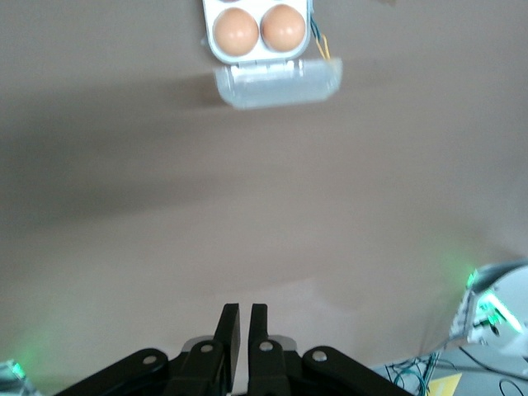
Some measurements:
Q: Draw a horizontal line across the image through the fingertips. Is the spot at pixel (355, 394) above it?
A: no
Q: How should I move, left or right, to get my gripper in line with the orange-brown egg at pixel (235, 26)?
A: left
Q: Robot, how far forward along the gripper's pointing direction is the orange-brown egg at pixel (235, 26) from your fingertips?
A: 138 millimeters
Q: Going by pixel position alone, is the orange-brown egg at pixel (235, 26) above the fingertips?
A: yes
